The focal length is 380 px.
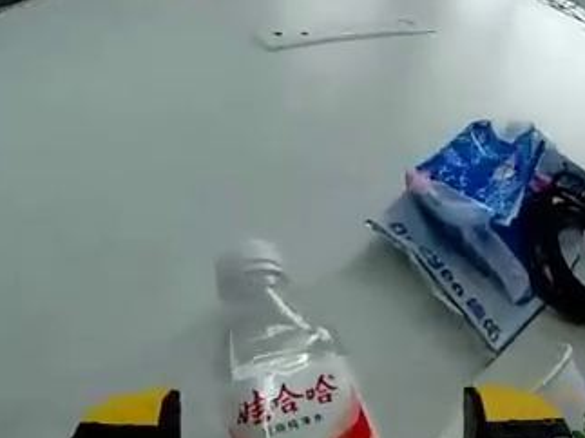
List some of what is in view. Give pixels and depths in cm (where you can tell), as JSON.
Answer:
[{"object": "coiled black cable", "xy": [578, 245]}, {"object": "white desk", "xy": [133, 140], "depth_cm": 28.1}]

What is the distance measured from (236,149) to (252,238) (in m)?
0.084

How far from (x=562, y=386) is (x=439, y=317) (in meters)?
0.091

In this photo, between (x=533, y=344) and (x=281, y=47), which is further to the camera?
(x=281, y=47)

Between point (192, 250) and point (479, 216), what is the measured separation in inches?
6.32

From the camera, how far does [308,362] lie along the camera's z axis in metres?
0.124

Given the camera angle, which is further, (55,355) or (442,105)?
(442,105)

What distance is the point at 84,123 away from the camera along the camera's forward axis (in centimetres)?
29.6

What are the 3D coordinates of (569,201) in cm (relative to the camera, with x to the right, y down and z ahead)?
(20.3, -1.4, 22.8)

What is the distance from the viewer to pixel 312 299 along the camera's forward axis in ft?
0.659

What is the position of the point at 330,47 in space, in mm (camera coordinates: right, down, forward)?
(42, -201, 416)

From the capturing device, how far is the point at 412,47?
1.454ft

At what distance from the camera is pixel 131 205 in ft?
0.776

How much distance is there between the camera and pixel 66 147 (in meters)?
0.273

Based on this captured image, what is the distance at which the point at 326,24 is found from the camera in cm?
46.7

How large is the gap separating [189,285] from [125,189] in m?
0.093

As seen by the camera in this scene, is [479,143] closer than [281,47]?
Yes

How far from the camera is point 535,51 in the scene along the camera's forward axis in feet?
1.771
